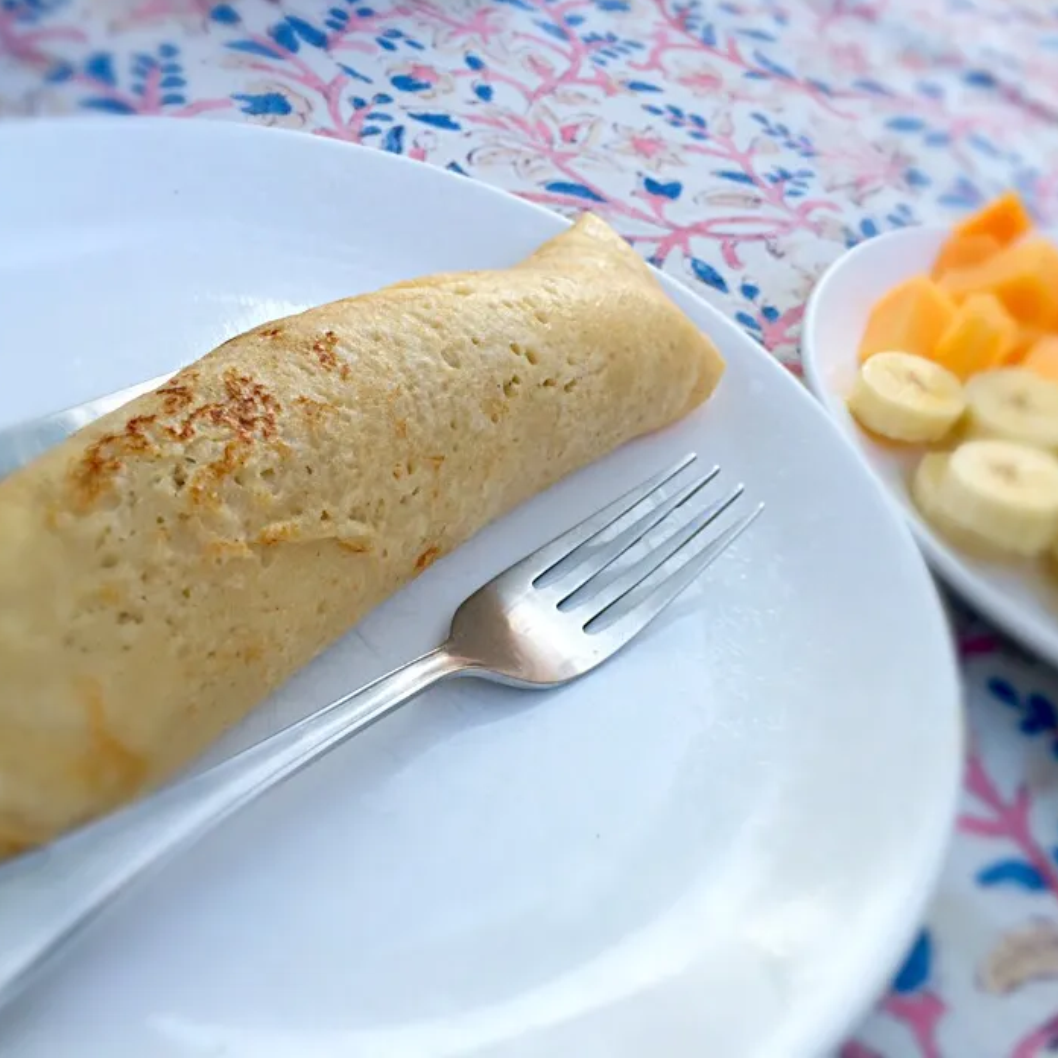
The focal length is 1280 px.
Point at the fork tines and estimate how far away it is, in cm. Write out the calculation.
Position in the image: (642, 546)
Edges: (554, 598), (742, 488)
Span in pixels = √((742 - 554)² + (598 - 488)²) = 218 px
Actual span ≈ 3.9 cm
Depth = focal length × actual span / span in pixels = 1280 × 3.9 / 218 = 22.9 cm
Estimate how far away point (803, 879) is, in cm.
19.0
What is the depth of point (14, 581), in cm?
16.9
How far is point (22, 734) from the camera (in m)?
0.168
